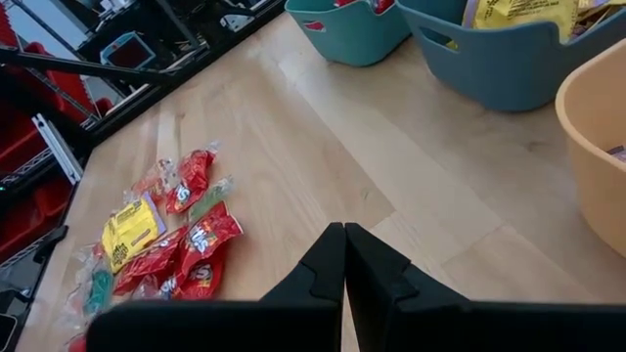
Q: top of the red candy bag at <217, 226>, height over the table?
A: approx. 0.020 meters
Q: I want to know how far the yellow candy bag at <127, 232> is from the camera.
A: approx. 0.361 meters
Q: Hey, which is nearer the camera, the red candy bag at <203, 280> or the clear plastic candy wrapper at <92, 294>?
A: the red candy bag
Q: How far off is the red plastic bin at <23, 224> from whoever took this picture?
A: approx. 1.749 meters
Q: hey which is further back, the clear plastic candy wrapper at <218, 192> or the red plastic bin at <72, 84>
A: the red plastic bin
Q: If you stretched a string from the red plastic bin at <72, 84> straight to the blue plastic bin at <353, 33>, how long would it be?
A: approx. 1.714 meters
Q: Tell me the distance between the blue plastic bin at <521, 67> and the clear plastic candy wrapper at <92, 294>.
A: approx. 0.419 meters
